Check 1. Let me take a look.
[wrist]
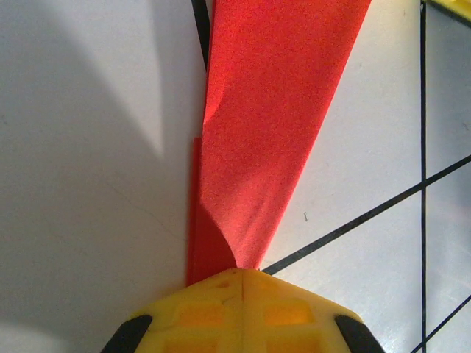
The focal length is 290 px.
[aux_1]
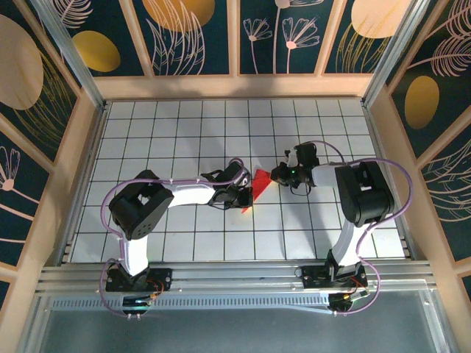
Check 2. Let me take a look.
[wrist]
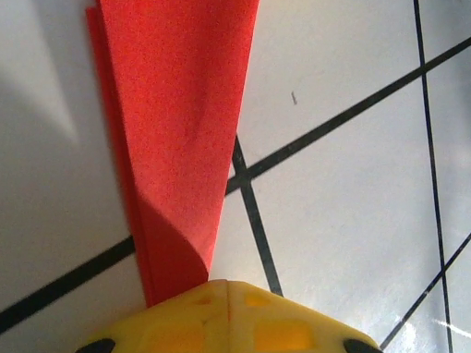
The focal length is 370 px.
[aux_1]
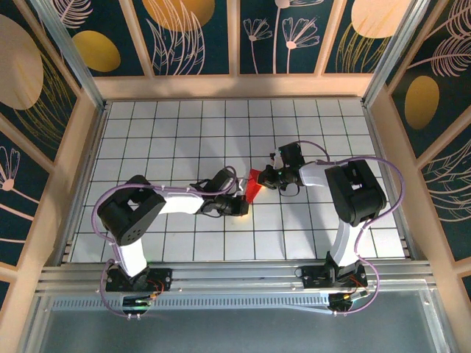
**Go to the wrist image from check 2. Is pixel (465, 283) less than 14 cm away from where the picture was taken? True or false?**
false

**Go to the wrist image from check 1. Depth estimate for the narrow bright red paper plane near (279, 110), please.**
About 9.0 cm.

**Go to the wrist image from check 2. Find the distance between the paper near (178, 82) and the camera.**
7.9 cm or so.

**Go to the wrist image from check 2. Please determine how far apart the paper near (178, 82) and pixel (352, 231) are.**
8.5 cm or so.

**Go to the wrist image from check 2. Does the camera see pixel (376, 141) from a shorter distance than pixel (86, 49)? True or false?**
false

